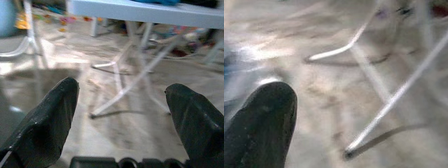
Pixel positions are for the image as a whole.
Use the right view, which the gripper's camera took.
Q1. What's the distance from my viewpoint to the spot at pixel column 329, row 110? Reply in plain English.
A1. The camera sees the spot at pixel column 329, row 110 at a depth of 1128 mm.

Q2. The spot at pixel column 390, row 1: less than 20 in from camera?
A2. nope

